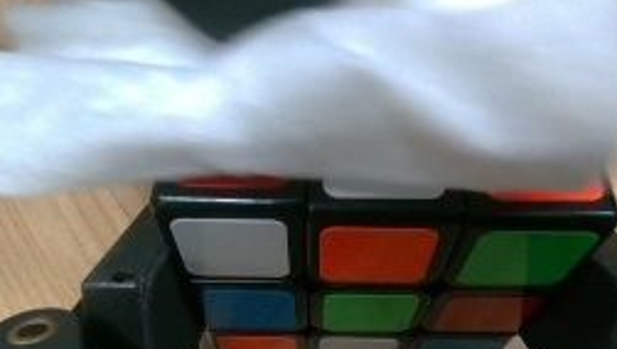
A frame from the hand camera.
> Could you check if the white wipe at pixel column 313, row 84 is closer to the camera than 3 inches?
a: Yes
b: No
a
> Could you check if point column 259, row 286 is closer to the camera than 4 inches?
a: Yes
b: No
a
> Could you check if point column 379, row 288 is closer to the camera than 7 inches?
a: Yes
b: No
a
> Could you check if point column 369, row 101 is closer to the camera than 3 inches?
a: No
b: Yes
b
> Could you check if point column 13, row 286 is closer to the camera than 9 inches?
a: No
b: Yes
b
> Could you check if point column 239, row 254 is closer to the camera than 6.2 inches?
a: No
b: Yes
b
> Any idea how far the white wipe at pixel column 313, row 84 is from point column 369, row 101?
0.2 inches.
